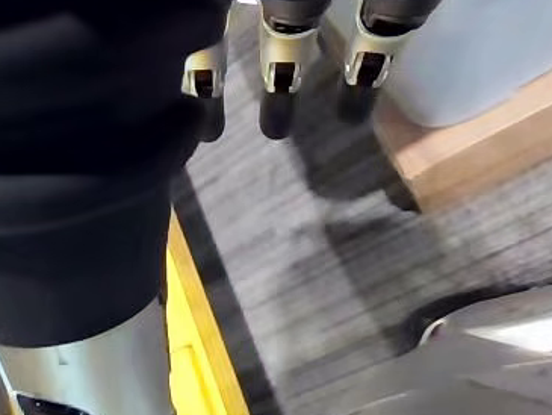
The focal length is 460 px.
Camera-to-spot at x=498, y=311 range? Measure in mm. 555 millimeters
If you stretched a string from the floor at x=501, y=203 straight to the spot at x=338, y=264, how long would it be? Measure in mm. 214 millimeters
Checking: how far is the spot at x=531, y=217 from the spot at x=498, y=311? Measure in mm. 124 millimeters
